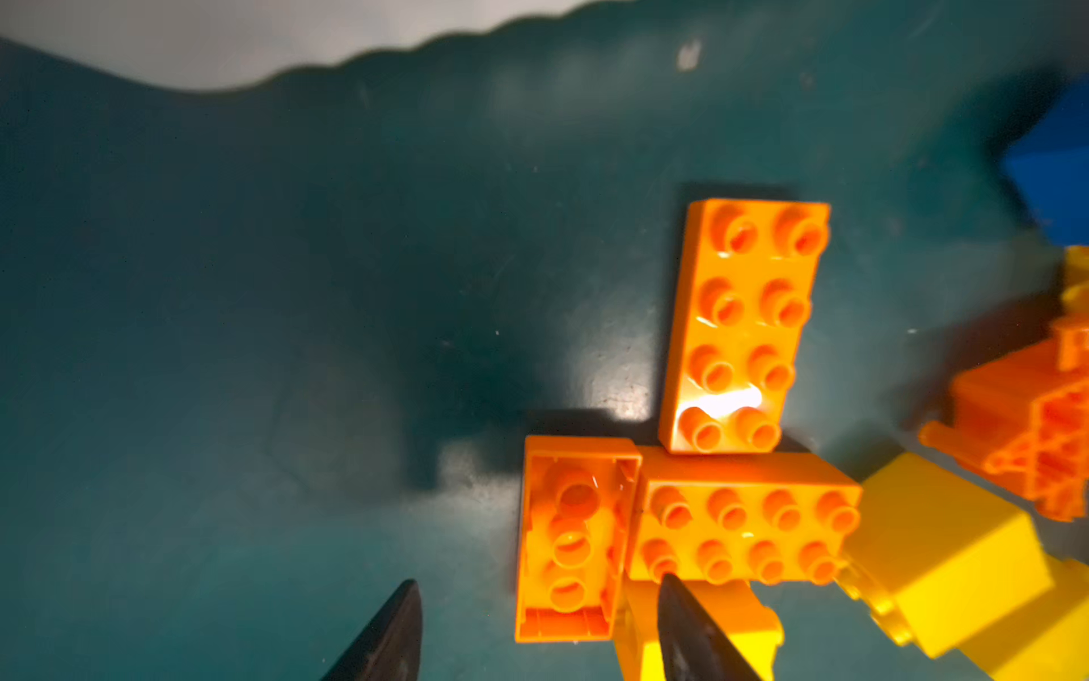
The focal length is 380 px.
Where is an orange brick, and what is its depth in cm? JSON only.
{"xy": [754, 244], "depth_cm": 9.2}
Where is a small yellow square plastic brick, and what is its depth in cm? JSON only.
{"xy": [943, 554], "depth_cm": 10.8}
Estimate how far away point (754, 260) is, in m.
0.096
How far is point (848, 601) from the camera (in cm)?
14.9
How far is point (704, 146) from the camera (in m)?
0.095
